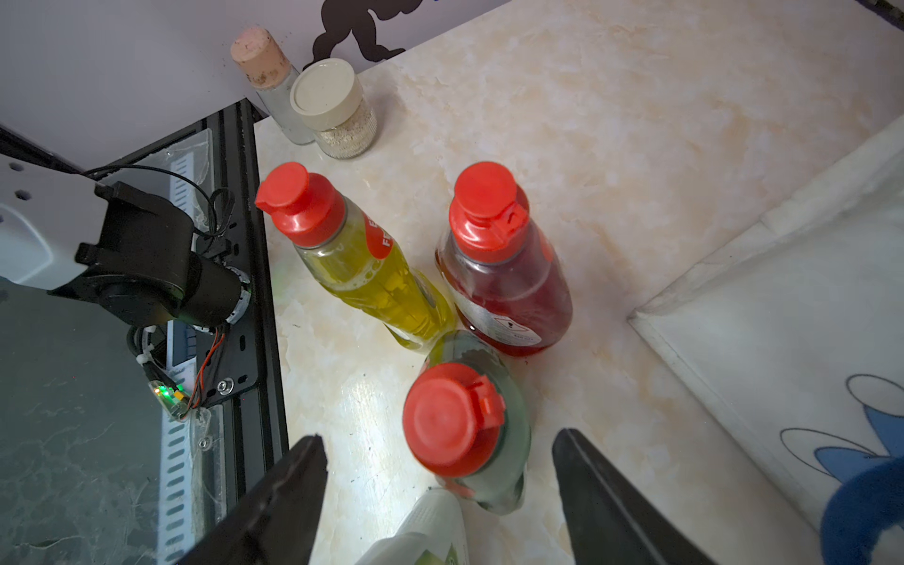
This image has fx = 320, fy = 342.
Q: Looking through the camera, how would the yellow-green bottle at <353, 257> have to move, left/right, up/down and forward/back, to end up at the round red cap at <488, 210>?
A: right by 2.3 in; up by 0.5 in; back by 2.0 in
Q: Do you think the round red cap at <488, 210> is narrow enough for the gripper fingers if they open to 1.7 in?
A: yes
